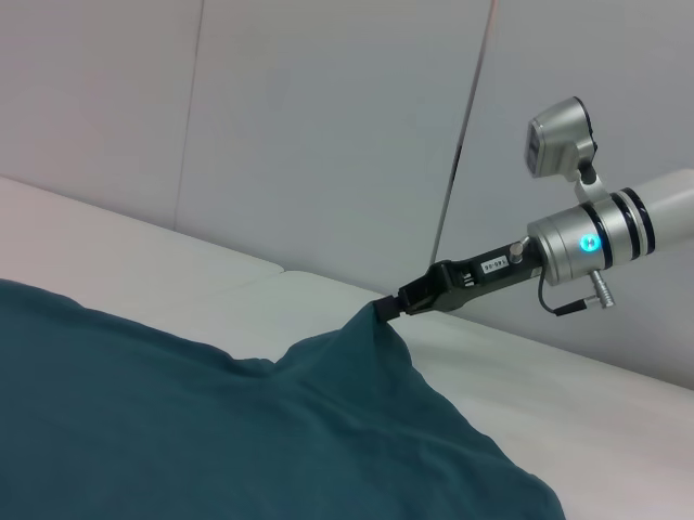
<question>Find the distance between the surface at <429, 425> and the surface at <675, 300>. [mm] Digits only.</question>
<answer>412</answer>
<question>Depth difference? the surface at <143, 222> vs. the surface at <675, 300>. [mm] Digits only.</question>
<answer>235</answer>
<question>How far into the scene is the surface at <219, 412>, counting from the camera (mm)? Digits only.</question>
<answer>457</answer>
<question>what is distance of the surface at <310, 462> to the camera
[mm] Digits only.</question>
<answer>422</answer>
